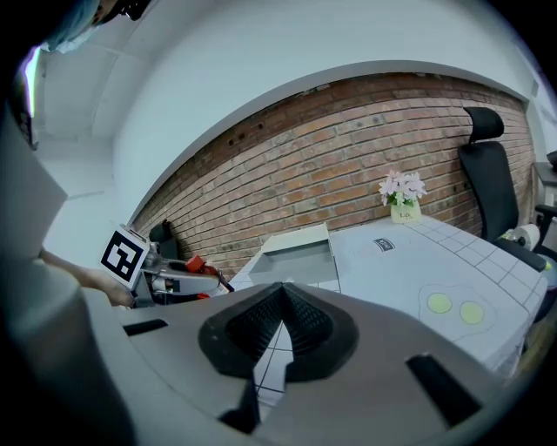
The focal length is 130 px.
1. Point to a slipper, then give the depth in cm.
can't see any slipper
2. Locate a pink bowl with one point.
pink bowl not found
